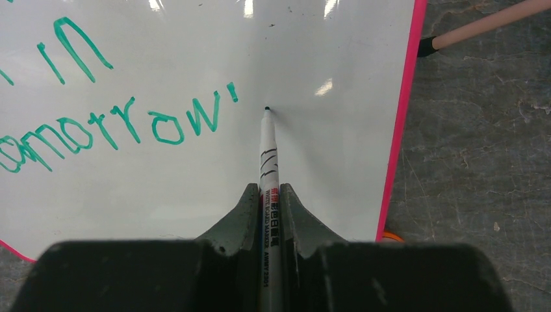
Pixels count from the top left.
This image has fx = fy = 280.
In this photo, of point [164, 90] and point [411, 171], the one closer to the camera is point [164, 90].
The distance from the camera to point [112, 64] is 168mm.
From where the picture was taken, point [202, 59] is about 163mm away.
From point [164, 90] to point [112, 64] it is 32mm.
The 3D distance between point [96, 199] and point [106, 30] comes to 164mm.
